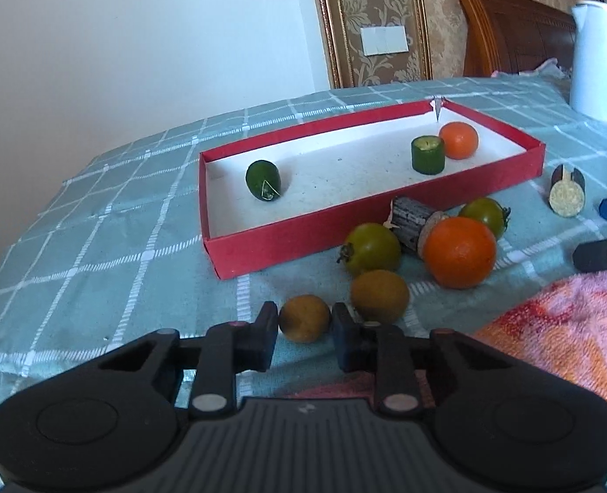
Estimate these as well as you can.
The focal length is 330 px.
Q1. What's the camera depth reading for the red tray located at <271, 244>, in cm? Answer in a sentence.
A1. The red tray located at <271, 244> sits about 20.9 cm away.

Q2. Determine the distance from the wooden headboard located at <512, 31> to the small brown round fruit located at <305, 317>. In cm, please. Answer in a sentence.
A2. It comes to 148.5 cm.

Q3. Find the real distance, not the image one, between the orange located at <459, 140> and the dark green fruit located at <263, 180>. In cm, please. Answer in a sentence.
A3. The distance is about 19.4 cm.

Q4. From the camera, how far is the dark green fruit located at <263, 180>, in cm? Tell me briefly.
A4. 27.4 cm or so.

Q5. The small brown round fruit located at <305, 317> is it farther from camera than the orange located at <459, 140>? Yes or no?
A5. no

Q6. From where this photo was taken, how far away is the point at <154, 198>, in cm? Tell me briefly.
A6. Approximately 35.0 cm.

